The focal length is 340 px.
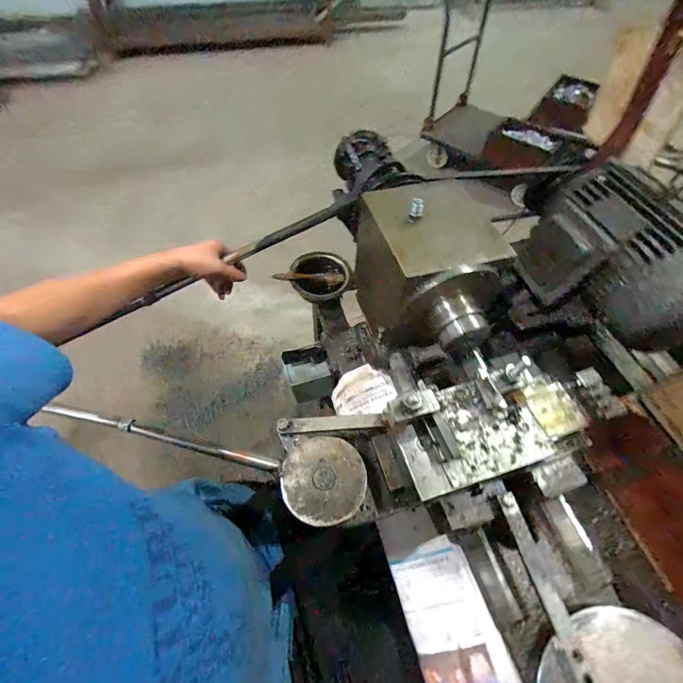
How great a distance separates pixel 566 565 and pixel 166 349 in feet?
5.057

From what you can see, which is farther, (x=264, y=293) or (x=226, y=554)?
(x=264, y=293)

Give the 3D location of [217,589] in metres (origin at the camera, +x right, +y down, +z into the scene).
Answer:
(-0.166, 0.330, 0.458)

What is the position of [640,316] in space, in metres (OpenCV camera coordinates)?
(0.462, -0.038, 0.530)

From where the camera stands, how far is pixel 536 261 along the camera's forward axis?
2.055ft

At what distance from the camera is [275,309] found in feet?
5.340

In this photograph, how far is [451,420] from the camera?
42.3cm

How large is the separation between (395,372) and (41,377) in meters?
0.447

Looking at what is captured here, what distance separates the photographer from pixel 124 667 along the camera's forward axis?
15.09 inches

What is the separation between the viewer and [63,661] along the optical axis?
0.357 metres

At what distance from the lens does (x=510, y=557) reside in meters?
0.425

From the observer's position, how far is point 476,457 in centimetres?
39.6

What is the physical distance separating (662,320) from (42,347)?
78.6 cm

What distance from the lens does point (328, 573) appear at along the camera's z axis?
561 millimetres

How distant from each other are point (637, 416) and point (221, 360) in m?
1.369

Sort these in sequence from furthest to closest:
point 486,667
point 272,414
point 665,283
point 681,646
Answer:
point 272,414 > point 665,283 > point 486,667 > point 681,646

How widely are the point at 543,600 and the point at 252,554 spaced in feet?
1.202

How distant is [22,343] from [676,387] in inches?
29.20

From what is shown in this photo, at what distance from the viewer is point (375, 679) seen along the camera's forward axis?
0.514 m

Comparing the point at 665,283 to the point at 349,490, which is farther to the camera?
the point at 665,283

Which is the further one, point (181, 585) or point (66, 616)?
point (181, 585)

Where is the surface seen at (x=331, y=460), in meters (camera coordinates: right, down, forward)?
(-0.012, 0.145, 0.418)

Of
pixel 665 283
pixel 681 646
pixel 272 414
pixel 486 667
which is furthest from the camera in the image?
pixel 272 414
